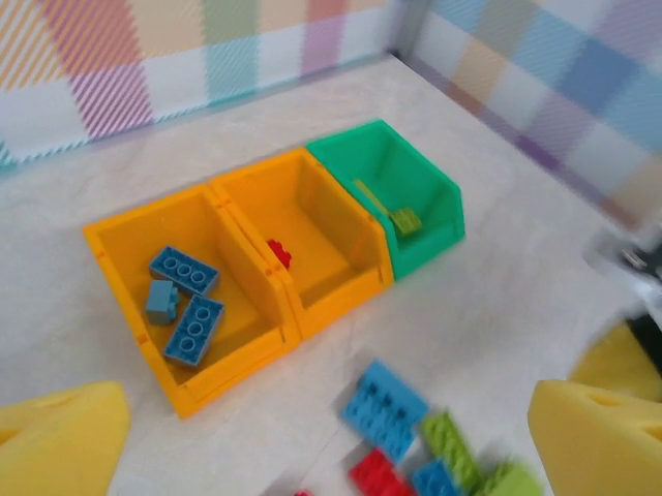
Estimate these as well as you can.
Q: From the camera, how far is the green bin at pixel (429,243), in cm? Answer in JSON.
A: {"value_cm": 45.7}
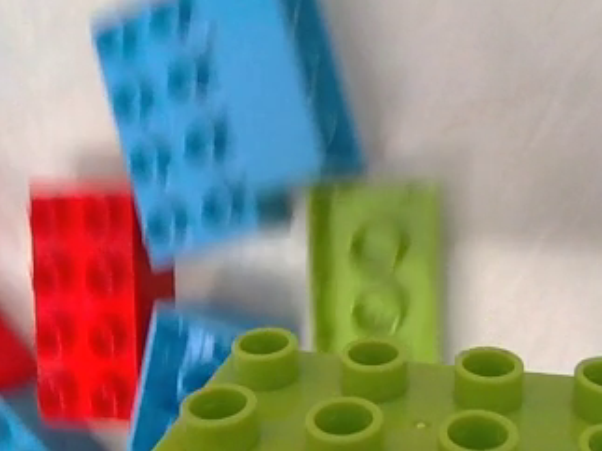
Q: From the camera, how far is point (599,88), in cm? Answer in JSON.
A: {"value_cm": 16.7}
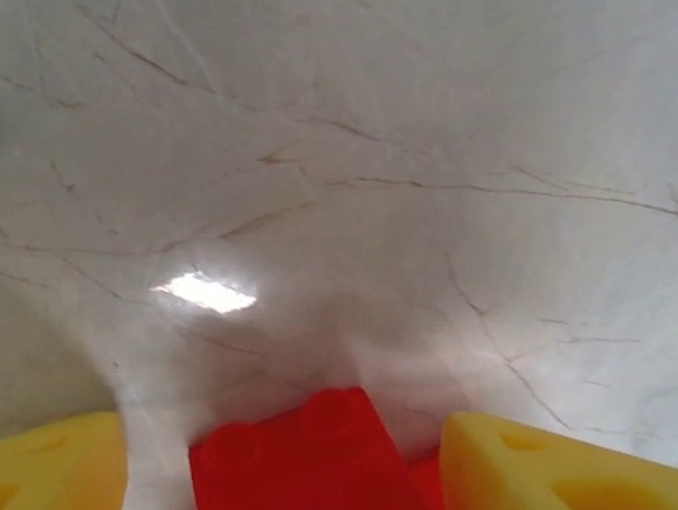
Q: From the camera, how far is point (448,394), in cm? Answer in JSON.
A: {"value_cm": 11.5}
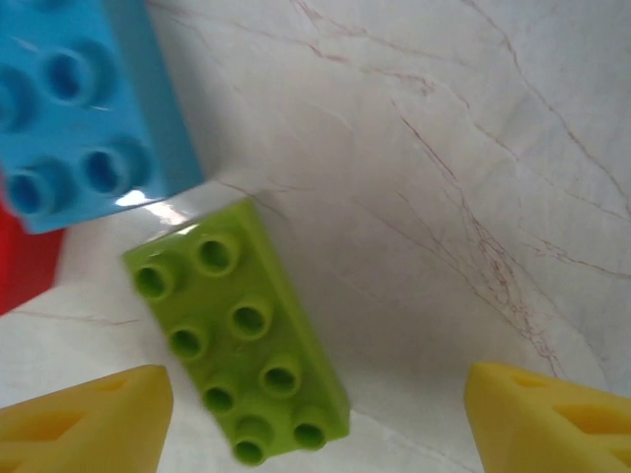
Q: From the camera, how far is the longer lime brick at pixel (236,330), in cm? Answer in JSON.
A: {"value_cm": 8.6}
